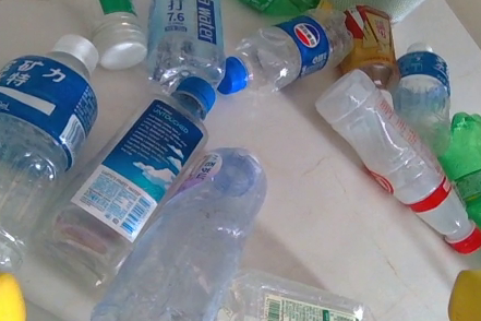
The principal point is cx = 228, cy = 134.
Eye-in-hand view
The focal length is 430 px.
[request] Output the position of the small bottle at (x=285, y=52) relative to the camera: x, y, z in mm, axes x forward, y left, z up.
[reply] (378, -50, 72)
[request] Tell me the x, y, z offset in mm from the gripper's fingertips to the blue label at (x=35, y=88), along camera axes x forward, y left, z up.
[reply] (144, 109, 60)
